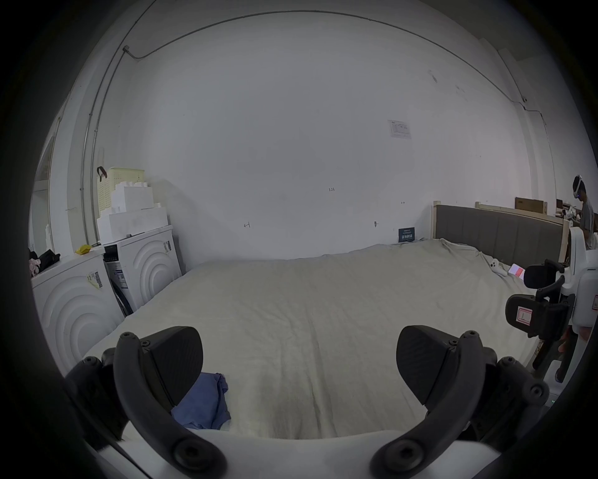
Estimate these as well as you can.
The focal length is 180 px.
From where the picture was taken, point column 270, row 337 is about 48.5 cm away.
Point column 366, row 249 sits 124.6 cm from the camera.
Along the optical axis, point column 427, row 178 is offset behind point column 357, row 379 by 93.3 cm.
Measured point to point, point column 160, row 277 and point column 366, row 249 are 146.8 cm apart.
Along the camera's viewing axis, point column 160, row 277 is 92.3 cm out.
Along the camera's viewing axis, point column 233, row 182 is 120.6 cm out.
From the lens, point column 321, row 129 is about 114.9 cm away.
